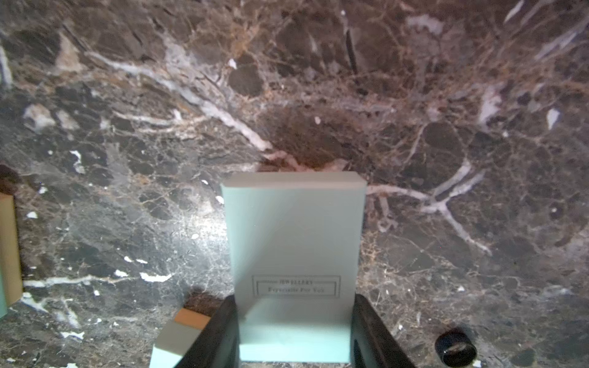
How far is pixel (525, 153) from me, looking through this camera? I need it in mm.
103
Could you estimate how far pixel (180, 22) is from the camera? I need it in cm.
9.2
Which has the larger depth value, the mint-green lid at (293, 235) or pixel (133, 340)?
pixel (133, 340)
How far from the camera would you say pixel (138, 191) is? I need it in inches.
4.7
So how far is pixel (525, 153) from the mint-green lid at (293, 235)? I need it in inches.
4.9
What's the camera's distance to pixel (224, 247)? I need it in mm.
128
